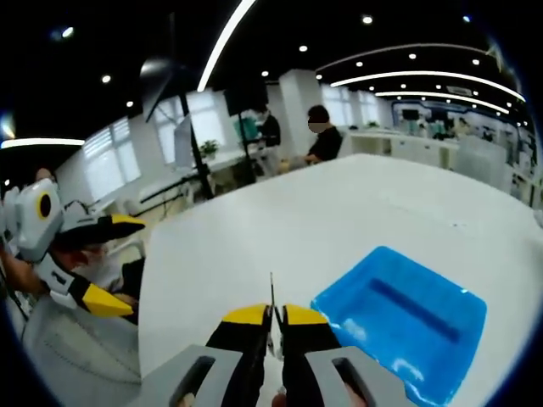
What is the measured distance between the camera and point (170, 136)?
308.3 cm

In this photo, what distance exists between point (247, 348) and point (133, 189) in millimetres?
4458

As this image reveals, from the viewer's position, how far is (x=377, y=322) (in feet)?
0.506

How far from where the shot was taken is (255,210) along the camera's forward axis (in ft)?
1.638

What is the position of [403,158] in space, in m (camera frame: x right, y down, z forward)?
(1.761, -0.783, 1.889)

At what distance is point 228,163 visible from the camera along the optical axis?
186.1cm

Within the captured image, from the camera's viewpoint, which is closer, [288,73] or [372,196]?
[372,196]

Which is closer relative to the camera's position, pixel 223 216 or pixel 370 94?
pixel 223 216

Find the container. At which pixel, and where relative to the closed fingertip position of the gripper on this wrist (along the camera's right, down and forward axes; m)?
[407, 322], offset (0.151, 0.062, 0.011)

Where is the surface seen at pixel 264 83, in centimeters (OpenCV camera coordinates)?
(-8.7, -119.9, 130.7)

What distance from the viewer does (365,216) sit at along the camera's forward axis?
364mm

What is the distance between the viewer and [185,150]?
0.660 m

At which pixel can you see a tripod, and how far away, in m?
(199, 162), 0.782 m

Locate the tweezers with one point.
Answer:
[271,297]

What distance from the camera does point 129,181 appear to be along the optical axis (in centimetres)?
303.3

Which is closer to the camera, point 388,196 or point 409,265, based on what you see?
point 409,265

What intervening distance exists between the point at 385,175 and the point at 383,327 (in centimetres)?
59.0

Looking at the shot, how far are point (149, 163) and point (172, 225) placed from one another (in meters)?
3.693

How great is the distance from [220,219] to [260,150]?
1727mm

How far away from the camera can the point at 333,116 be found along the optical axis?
12.938 feet
